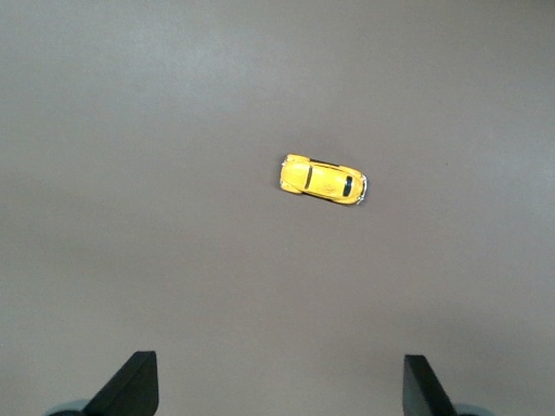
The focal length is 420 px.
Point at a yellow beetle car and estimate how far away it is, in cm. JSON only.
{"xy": [341, 184], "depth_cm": 51.2}
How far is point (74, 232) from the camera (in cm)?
57.7
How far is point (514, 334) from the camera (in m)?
0.55
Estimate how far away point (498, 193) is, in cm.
53.8
